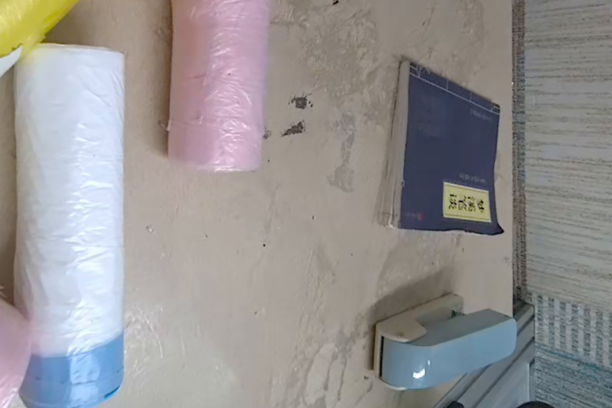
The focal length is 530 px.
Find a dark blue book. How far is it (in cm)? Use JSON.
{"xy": [439, 177], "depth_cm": 46.7}
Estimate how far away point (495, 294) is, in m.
0.597
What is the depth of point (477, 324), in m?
0.456
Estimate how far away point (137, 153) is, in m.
0.273
